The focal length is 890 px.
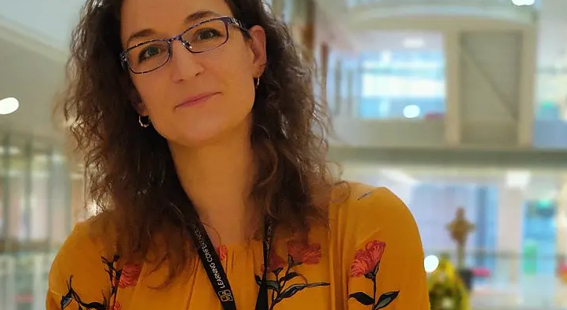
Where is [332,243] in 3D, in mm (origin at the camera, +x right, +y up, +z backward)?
(90, -163, -1637)

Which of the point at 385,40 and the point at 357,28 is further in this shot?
the point at 385,40

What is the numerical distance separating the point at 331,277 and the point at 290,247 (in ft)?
0.30

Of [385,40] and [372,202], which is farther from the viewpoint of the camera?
[385,40]

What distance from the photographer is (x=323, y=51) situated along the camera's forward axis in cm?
1301

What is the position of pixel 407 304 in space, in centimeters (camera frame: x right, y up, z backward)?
(22, -27, -158)

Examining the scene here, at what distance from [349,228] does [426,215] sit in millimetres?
15174

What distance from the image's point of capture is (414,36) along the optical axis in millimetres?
14226

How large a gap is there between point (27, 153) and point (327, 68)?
19.6 feet

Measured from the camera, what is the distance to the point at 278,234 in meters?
1.64

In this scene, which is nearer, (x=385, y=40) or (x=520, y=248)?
(x=385, y=40)

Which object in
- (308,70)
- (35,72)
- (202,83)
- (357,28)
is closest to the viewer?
(202,83)

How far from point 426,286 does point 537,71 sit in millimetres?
13453

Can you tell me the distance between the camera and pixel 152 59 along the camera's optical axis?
160 cm

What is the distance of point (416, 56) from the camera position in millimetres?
14677

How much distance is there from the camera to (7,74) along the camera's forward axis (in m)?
5.61

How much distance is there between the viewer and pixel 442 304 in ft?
18.9

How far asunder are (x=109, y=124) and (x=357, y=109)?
13510mm

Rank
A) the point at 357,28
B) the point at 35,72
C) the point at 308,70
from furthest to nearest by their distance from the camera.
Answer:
the point at 357,28 > the point at 35,72 > the point at 308,70

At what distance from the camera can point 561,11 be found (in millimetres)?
16665

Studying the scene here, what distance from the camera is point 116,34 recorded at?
1.74 m

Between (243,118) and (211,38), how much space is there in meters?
0.15

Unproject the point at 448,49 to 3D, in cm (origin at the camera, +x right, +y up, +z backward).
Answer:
(241, 154, -1306)
